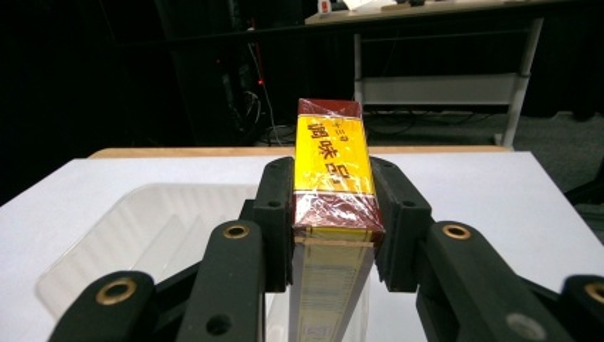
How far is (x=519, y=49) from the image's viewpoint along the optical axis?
4.749ft

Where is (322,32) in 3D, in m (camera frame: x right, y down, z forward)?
(0.070, -0.456, 1.015)

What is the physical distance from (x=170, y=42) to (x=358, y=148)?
136.6 centimetres

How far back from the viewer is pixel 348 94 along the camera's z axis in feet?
6.221

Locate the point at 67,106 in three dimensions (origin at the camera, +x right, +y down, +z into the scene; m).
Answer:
(-0.936, -0.259, 1.230)

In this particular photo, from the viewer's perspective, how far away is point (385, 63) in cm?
165.9

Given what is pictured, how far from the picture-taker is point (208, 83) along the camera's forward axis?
1.508 meters

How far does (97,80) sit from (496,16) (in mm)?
1489

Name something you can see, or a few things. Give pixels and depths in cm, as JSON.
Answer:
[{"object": "yellow box", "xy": [331, 167], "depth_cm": 8.6}]

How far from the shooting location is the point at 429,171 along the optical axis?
41.3 centimetres

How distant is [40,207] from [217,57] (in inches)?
47.19

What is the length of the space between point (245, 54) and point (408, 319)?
190.0 cm

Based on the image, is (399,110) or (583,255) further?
(399,110)

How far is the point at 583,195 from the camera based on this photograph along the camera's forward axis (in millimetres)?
1057

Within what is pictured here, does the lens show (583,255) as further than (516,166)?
No

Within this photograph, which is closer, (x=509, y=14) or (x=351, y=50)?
(x=509, y=14)

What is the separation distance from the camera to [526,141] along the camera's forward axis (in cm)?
163.9

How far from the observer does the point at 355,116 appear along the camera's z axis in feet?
0.338
